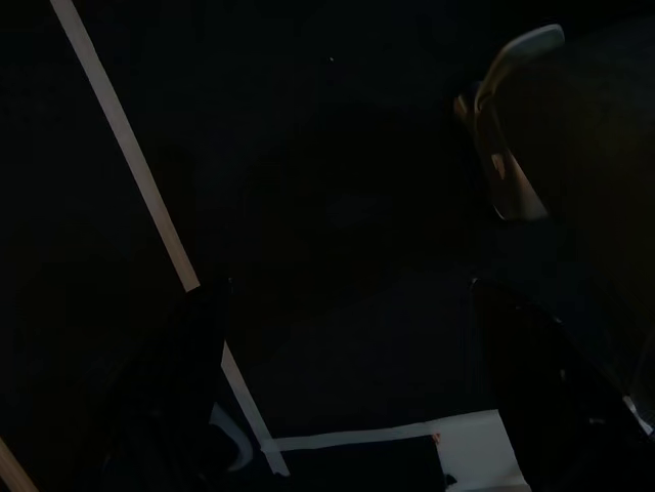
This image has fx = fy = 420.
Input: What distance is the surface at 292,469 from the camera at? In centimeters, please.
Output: 67.6 cm
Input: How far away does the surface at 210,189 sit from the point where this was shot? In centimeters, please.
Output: 53.9 cm
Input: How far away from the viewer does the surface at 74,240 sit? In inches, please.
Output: 22.8 in
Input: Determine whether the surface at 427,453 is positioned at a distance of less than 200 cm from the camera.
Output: yes
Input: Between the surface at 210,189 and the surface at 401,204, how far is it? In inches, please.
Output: 9.7 in
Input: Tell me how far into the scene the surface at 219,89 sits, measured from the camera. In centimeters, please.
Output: 50.6 cm
